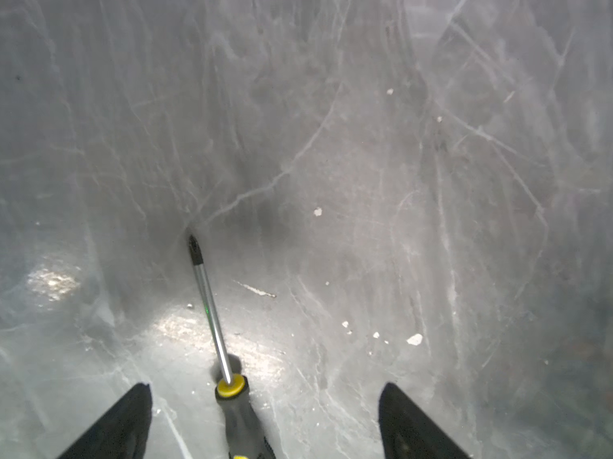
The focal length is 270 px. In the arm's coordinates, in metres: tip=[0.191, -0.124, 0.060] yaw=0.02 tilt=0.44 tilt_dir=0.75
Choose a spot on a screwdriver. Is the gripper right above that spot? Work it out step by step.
Screwdriver: pixel (230, 386)
Where the gripper would land: (235, 329)
Error right in the picture ~ -0.004 m
Error up in the picture ~ -0.024 m
Picture right, in the arm's axes = (cos(yaw), sin(yaw)) = (cos(0.02), sin(0.02)) = (1.000, 0.020)
Picture up, in the arm's axes = (-sin(yaw), cos(yaw)) = (-0.020, 1.000)
Move = error right * picture right + error up * picture up = -0.004 * (1.000, 0.020) + (-0.024) * (-0.020, 1.000) = (-0.004, -0.024) m
Goal = tip + move = (0.191, -0.124) + (-0.004, -0.024) = (0.187, -0.148) m
Distance to move = sqrt((-0.004)**2 + (-0.024)**2) = 0.024 m
Lined up (within 0.02 m)? 0.024 >= 0.02, so no
